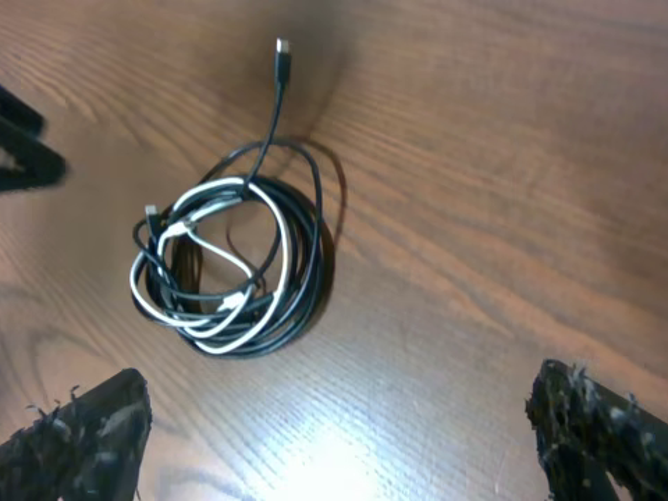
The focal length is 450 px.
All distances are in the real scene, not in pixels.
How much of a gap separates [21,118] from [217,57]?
0.199 meters

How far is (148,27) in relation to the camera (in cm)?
47.3

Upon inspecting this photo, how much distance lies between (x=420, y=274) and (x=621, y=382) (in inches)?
4.95

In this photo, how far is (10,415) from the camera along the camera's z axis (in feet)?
1.383

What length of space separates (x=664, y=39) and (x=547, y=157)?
3.85 inches

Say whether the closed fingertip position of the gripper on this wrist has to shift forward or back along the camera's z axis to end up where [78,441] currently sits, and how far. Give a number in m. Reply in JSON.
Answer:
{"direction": "back", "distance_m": 0.021}

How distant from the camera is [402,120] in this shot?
1.088 ft

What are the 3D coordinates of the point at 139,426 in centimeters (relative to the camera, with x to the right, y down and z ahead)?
(-4.2, 3.8, 9.7)

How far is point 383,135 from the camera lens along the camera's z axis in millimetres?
335

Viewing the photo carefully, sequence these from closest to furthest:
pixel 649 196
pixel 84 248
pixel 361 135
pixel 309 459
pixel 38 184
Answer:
pixel 38 184, pixel 649 196, pixel 309 459, pixel 361 135, pixel 84 248

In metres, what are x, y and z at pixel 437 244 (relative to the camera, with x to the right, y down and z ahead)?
(0.069, -0.004, 0.301)

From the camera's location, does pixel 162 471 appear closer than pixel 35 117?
No

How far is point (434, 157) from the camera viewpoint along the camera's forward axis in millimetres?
316

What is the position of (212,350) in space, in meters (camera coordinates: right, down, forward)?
(-0.090, 0.074, 0.335)

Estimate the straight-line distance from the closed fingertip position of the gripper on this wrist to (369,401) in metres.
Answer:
0.212

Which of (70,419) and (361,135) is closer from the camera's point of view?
(70,419)

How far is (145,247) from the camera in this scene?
361 mm

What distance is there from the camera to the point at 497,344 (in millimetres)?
273

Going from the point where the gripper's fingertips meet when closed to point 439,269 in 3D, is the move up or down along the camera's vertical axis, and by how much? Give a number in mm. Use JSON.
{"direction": "up", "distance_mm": 22}

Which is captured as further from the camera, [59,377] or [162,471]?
[59,377]

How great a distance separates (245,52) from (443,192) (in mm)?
233

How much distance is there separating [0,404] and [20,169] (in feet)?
1.091

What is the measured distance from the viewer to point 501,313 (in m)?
0.276

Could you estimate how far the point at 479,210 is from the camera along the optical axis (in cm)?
29.6

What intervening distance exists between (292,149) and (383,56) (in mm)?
101

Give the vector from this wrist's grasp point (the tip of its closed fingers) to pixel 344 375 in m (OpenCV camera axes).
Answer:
(0.008, 0.050, 0.211)

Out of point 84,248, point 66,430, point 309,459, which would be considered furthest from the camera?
point 84,248
